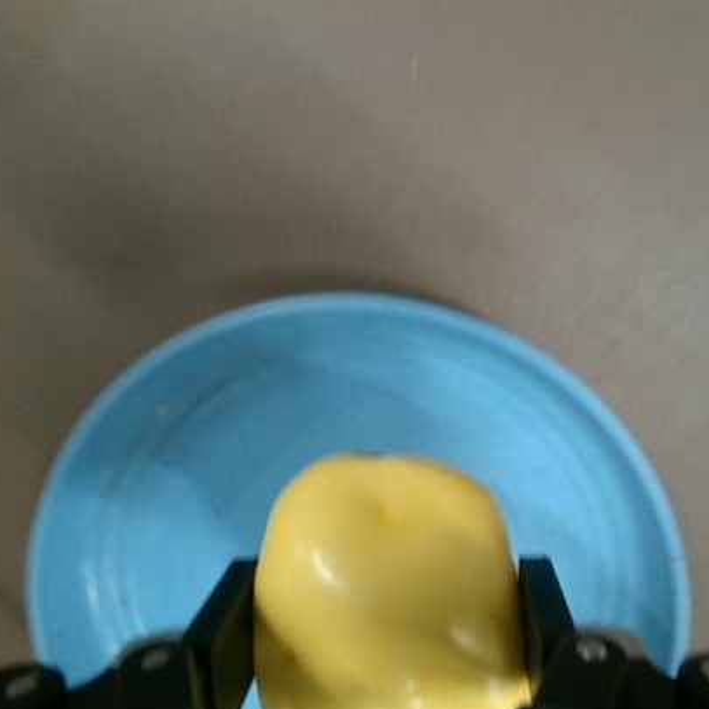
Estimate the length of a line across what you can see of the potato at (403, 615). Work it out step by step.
Actual size ≈ 5.4 cm
Opposite edges: (255, 615), (519, 615)
Apparent size = 519 - 255 = 264 px
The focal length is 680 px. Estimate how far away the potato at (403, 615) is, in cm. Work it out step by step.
Distance from the camera = focal length · actual size / apparent size = 680 · 5.4 / 264 = 13.9 cm
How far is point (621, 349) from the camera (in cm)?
20.4
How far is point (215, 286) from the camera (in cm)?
20.5
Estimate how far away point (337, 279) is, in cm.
20.3
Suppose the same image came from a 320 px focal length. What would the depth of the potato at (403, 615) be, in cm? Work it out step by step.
Distance from the camera = focal length · actual size / apparent size = 320 · 5.4 / 264 = 6.5 cm
